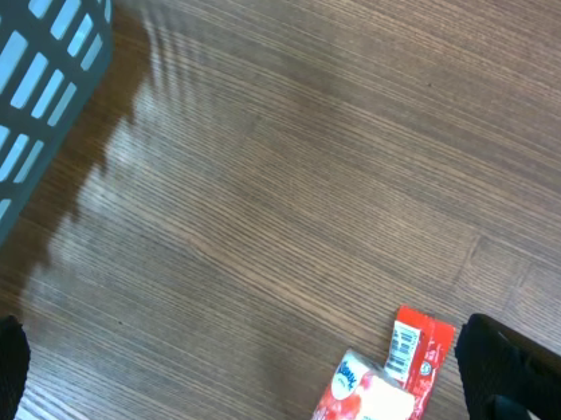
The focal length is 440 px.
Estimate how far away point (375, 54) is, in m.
0.295
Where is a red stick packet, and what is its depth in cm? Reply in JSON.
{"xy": [422, 341], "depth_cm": 27.0}
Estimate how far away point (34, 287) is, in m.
0.282
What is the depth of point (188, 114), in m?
0.293
